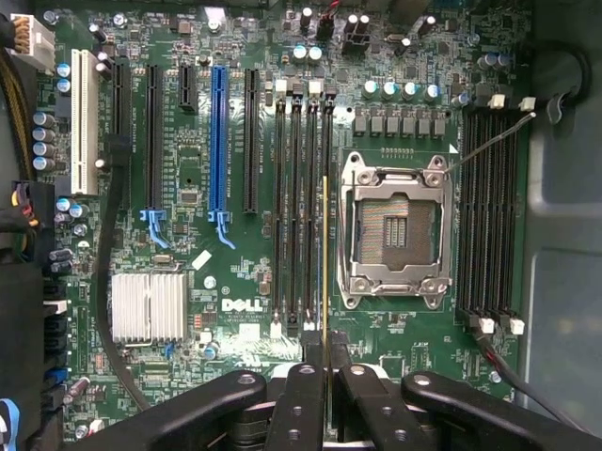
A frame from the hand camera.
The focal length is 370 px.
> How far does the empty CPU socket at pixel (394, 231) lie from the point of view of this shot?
24.6 centimetres
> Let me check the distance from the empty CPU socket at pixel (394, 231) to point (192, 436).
19.0 centimetres
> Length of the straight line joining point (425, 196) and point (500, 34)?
12.4 centimetres
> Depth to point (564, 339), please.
22.0 centimetres
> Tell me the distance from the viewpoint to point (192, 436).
8.4 centimetres
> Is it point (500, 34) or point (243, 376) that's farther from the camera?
point (500, 34)
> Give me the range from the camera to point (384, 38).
24.3 centimetres
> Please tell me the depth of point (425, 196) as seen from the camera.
23.9 centimetres
